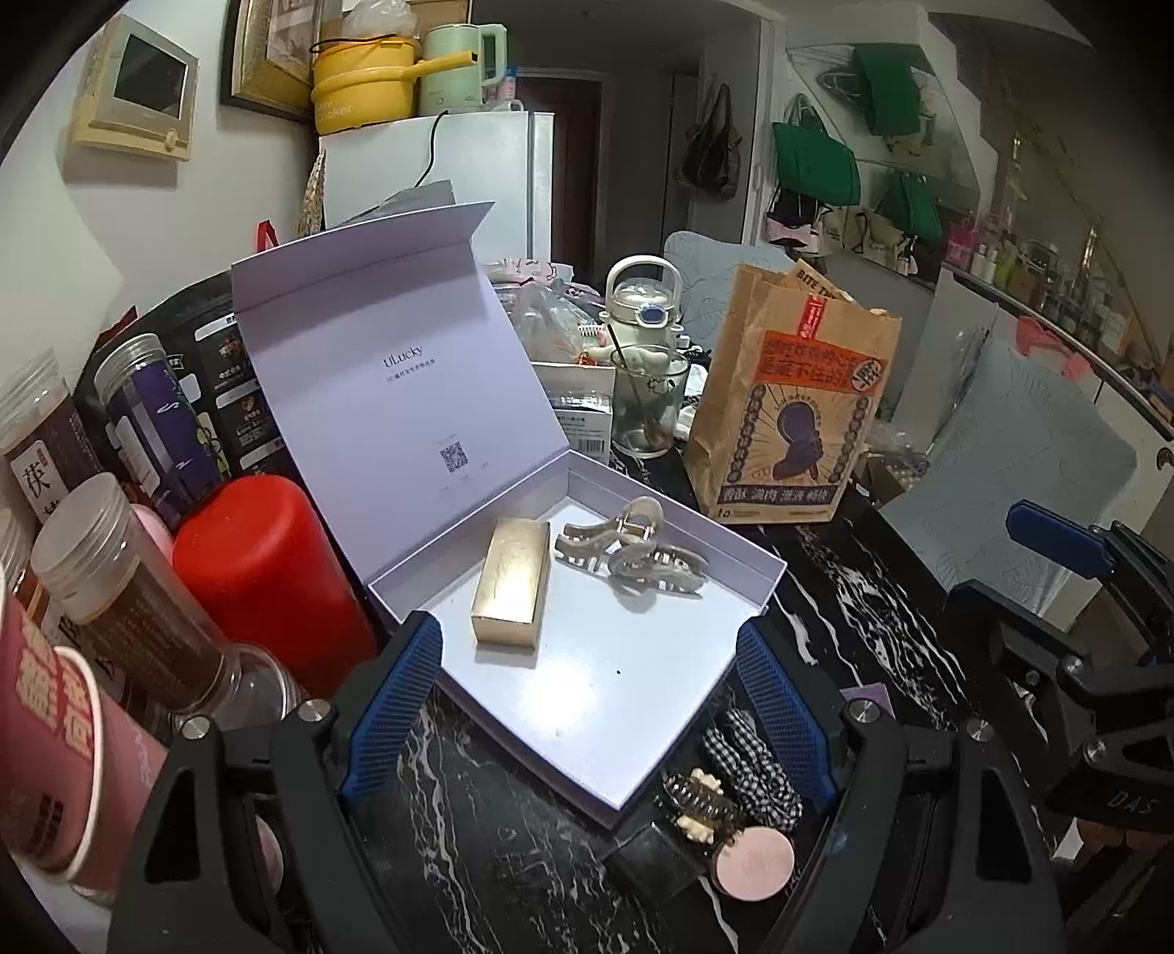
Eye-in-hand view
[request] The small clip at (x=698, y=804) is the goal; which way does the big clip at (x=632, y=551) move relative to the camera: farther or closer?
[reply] closer
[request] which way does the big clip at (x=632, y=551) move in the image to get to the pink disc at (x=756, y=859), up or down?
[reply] down
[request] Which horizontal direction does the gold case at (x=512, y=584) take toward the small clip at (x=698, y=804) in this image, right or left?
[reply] right
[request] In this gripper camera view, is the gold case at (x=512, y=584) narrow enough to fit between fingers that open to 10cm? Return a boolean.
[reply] true
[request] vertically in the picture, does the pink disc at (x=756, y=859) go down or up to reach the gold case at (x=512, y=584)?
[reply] up
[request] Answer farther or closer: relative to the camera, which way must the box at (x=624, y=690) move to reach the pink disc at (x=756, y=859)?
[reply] closer
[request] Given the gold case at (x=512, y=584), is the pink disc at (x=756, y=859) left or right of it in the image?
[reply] right
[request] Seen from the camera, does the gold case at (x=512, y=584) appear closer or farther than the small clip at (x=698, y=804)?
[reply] farther
